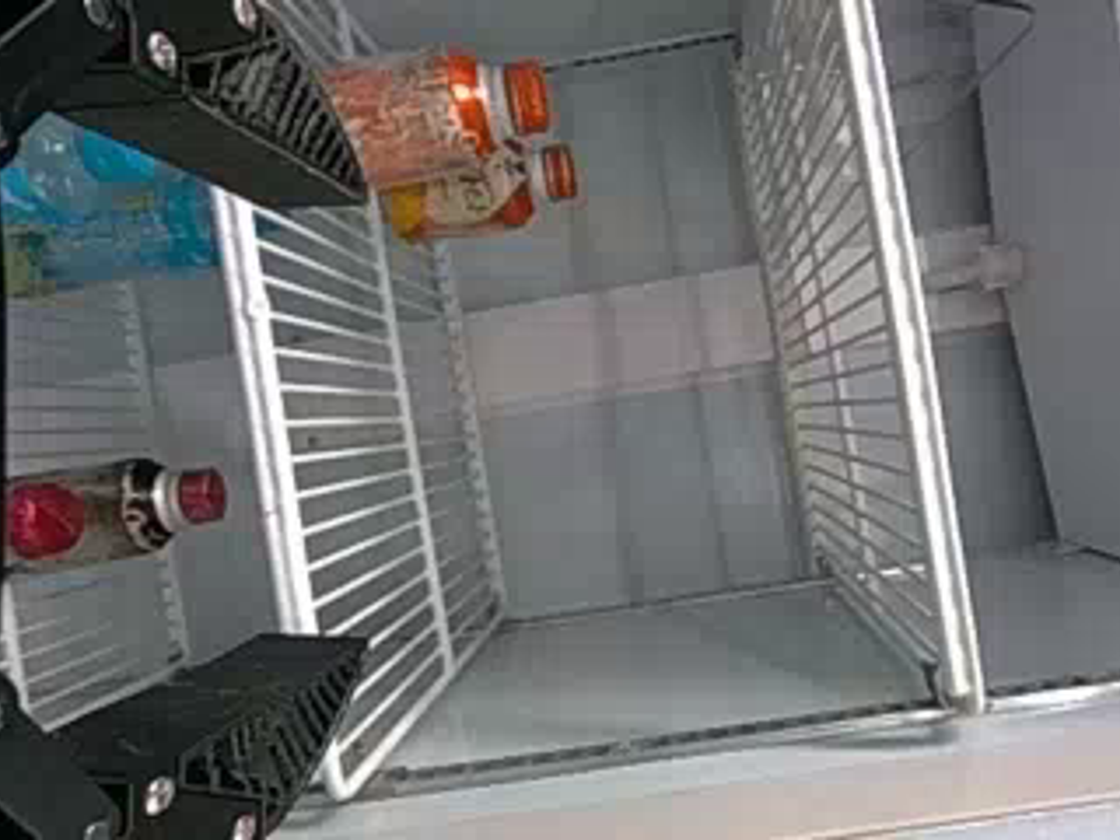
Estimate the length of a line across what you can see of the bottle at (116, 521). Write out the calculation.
Physical size ≈ 6.0 cm
Endpoints: (107, 467), (122, 557)
Apparent size = sqrt((122 - 107)^2 + (557 - 467)^2) = 91 px
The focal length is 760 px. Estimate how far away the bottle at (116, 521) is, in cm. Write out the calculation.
Depth = focal length * physical size / apparent size = 760 * 6.0 / 91 = 50.1 cm
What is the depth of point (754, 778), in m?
0.32
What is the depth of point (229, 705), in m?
0.13
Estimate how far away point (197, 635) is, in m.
0.69
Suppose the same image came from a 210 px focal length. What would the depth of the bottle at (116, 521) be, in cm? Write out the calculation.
Depth = focal length * physical size / apparent size = 210 * 6.0 / 91 = 13.8 cm
